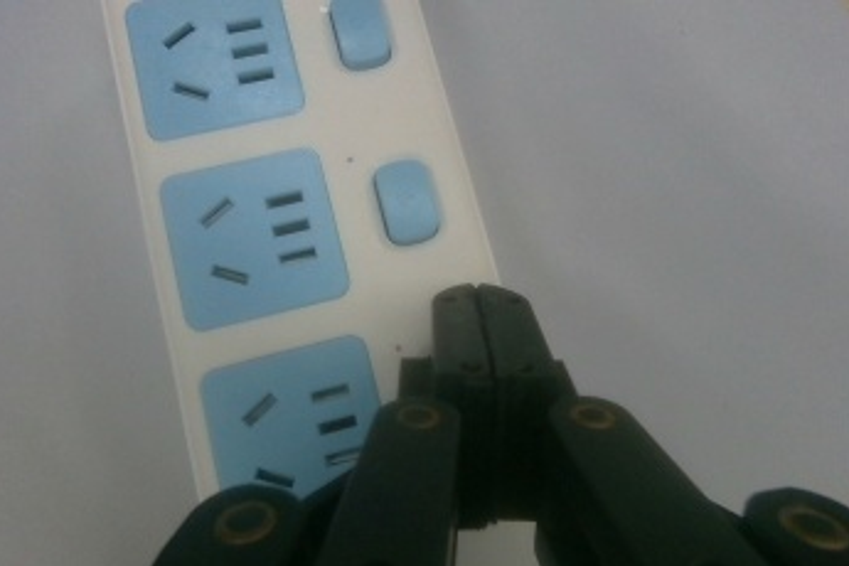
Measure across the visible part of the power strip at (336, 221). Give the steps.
Physical span ≈ 7.0 cm
Opposite edges: (152, 258), (473, 194)
Span in the image = √((473 - 152)² + (258 - 194)²) = 327 px
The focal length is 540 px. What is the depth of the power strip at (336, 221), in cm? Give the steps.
Distance from the camera = focal length × physical span / span in the image = 540 × 7.0 / 327 = 11.6 cm
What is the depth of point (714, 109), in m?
0.16
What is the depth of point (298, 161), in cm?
11.6
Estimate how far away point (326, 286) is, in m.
0.11
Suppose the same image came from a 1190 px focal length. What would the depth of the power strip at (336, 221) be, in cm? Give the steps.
Distance from the camera = focal length × physical span / span in the image = 1190 × 7.0 / 327 = 25.5 cm
